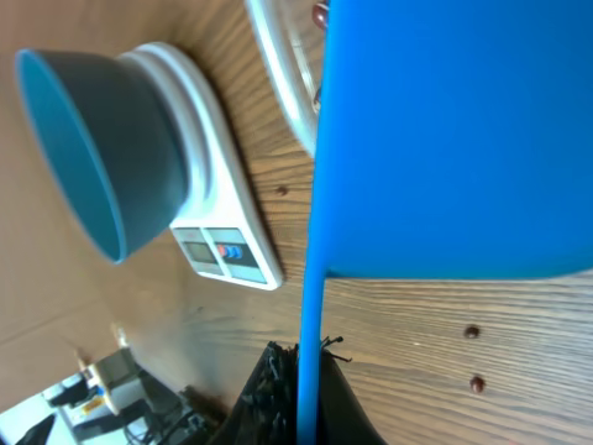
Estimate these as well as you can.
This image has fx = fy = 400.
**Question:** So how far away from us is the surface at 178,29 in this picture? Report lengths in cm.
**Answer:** 31.6 centimetres

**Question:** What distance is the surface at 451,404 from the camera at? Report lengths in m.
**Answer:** 0.250 metres

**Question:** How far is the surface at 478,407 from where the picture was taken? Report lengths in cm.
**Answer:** 23.3 centimetres

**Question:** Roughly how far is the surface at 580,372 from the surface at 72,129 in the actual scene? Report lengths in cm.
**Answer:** 41.3 centimetres

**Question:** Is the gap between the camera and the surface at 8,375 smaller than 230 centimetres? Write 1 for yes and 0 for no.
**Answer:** 1

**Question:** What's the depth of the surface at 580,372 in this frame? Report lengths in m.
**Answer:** 0.179 metres

